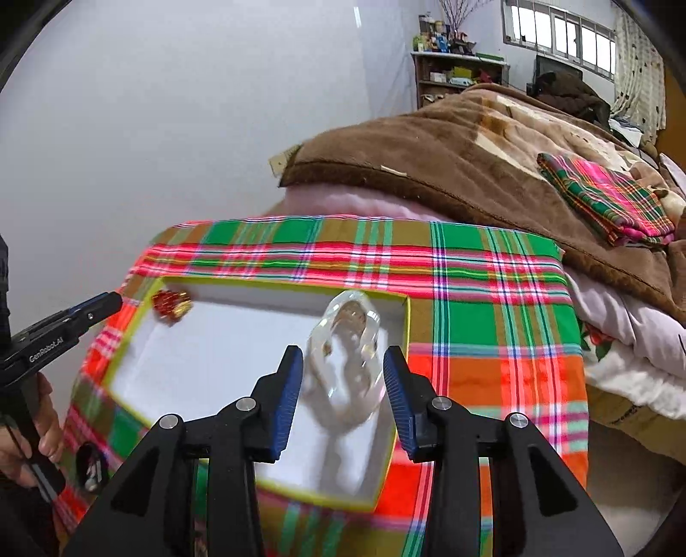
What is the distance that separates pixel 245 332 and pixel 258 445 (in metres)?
0.18

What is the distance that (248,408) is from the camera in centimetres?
7.5

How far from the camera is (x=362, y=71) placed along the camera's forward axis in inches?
44.76

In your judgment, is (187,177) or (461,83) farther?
(461,83)

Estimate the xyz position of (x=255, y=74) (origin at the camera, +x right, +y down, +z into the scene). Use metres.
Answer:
(-0.335, -0.833, 0.737)

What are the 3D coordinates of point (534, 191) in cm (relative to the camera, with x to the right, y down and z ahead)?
(36.0, -18.0, 37.1)

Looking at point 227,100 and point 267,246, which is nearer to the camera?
point 267,246

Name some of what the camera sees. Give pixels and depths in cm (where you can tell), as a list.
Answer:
- brown blanket (450, 163): 37.1 cm
- folded plaid cloth (608, 197)
- red bracelet (171, 303)
- pale strand (352, 342)

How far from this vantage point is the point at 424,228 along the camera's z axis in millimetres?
279

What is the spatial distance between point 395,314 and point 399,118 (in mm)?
463

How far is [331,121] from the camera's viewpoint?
3.833 feet

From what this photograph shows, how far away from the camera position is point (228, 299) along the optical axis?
0.25 m

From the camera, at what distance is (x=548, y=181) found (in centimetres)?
38.8

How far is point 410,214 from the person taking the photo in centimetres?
33.2

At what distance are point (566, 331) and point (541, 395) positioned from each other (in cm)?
6.8

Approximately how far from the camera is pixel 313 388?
0.617 ft

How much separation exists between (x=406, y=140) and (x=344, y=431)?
16.99 inches
